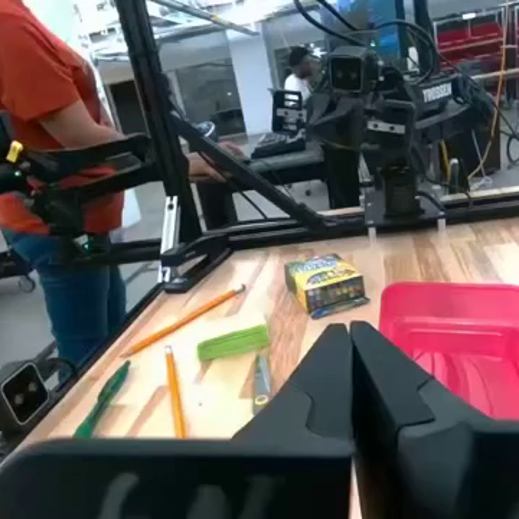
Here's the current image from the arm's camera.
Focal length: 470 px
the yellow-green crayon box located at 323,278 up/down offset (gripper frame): down by 14.7 centimeters
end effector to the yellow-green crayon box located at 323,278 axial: 38.8 centimeters
